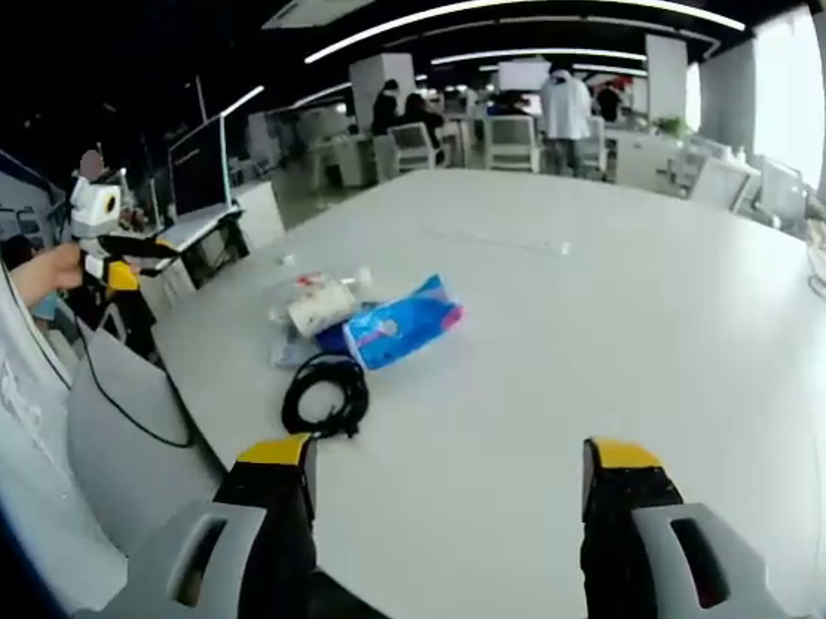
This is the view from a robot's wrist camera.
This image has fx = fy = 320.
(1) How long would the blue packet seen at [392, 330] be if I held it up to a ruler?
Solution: Around 133 mm
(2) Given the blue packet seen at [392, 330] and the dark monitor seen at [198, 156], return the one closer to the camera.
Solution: The blue packet
